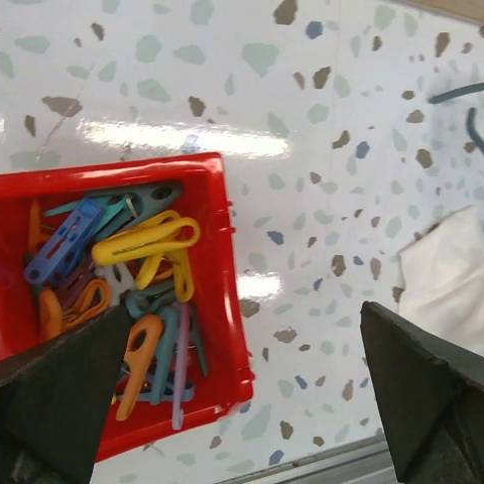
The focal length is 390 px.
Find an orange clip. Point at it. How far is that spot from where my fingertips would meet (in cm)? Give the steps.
Where the fingertips would meet: at (245, 310), depth ≈ 14.8 cm
Orange clip: at (145, 333), depth ≈ 22.1 cm
Ahead = object depth - fingertip depth = 22.1 - 14.8 = 7.3 cm
Right of the fingertips ≈ -6.1 cm
Down from the fingertips ≈ 2.5 cm
Distance = √(ahead² + right² + down²) = √(7.3² + (-6.1)² + 2.5²) = 9.8 cm
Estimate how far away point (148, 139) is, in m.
0.260
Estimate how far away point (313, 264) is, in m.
0.327
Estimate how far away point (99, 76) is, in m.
0.243
